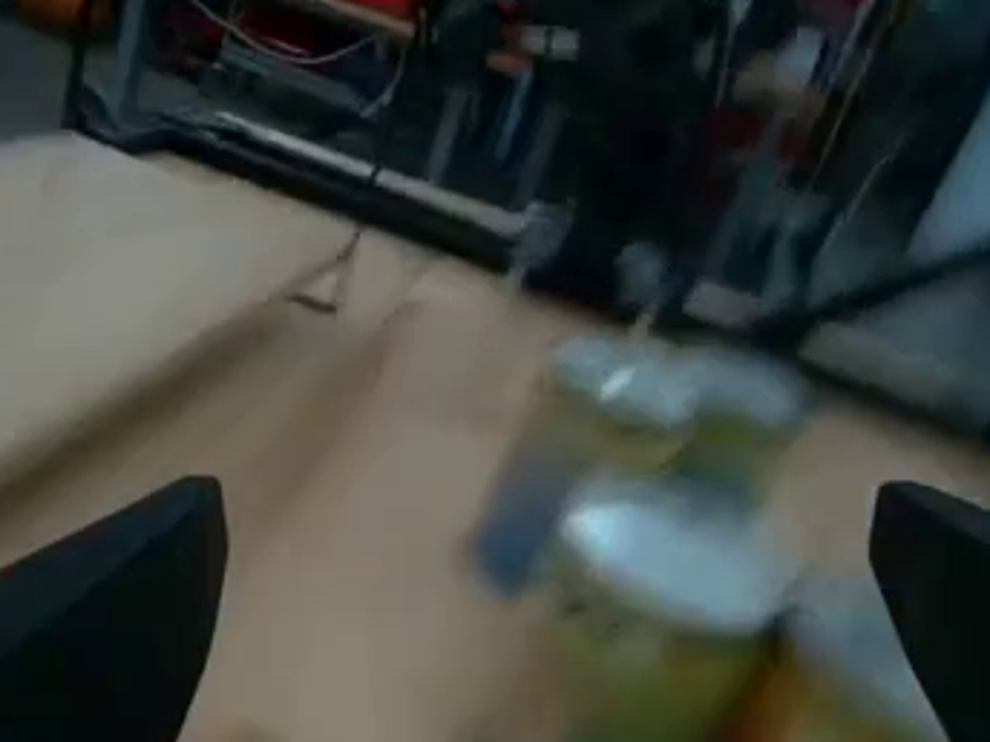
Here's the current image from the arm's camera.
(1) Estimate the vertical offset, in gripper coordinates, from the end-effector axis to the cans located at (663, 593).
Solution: down 3.4 inches
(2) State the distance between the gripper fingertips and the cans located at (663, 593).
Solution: 5.9 inches
